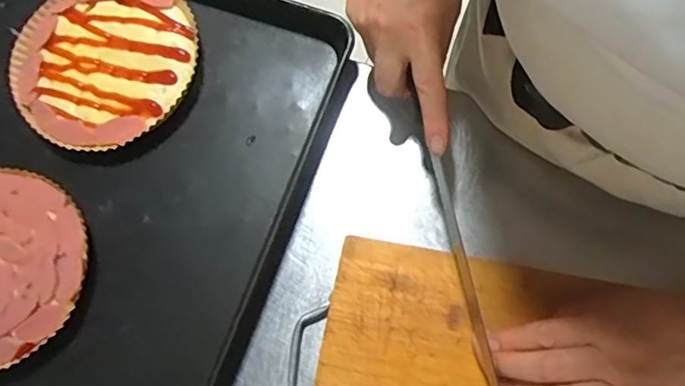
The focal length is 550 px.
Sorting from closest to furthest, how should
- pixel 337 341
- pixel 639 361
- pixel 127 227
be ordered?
pixel 639 361 → pixel 337 341 → pixel 127 227

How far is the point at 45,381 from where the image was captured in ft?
1.355

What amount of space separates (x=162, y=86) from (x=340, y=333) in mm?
243

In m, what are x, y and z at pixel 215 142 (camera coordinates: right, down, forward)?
(-0.101, -0.041, 0.460)

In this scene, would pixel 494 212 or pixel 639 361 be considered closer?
pixel 639 361

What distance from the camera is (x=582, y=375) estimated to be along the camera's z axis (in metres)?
0.326

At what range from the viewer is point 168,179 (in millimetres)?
452

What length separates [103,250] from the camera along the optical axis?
1.415ft

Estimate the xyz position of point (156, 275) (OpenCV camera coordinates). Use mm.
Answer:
(-137, 62, 434)

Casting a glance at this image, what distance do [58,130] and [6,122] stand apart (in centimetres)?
5.7

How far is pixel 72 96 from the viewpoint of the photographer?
1.543 feet

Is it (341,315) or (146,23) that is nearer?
(341,315)

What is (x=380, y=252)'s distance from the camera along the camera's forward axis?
41.3 centimetres

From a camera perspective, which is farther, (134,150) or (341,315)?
(134,150)

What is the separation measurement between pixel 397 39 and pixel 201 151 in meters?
0.188

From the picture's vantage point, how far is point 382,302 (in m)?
0.403

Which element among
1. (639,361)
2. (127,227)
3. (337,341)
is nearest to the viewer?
(639,361)

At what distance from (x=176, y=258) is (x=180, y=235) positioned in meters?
0.017

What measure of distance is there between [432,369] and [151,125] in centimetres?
28.6

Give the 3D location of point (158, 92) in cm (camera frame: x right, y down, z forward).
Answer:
(-14.6, -8.2, 46.4)

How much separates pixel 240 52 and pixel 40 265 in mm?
221

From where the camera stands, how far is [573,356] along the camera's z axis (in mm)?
331

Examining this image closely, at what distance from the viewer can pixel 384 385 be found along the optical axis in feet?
1.282
